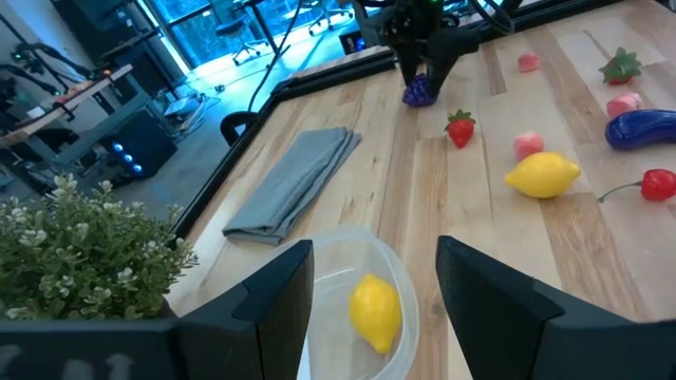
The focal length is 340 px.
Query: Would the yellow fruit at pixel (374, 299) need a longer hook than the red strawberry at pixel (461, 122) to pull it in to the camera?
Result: no
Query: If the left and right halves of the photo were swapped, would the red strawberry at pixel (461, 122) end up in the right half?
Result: no
